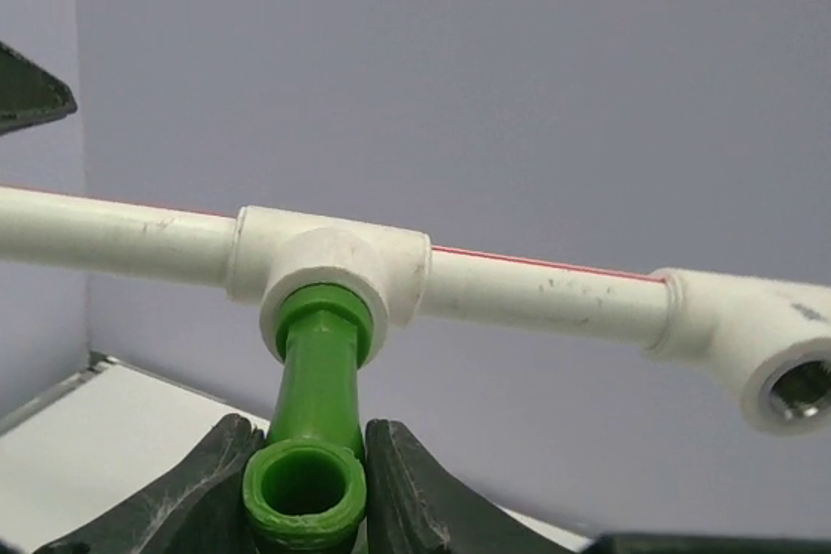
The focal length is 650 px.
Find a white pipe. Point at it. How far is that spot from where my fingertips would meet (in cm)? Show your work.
Where the fingertips would meet: at (315, 435), depth ≈ 14.9 cm
White pipe: at (38, 228), depth ≈ 20.5 cm
Ahead = object depth − fingertip depth = 20.5 − 14.9 = 5.6 cm
Right of the fingertips ≈ -8.9 cm
Down from the fingertips ≈ -5.9 cm
Straight-line distance = √(ahead² + right² + down²) = √(5.6² + (-8.9)² + (-5.9)²) = 12.1 cm
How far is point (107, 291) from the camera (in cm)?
82.4
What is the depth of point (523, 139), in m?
0.561
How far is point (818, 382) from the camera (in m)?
0.199
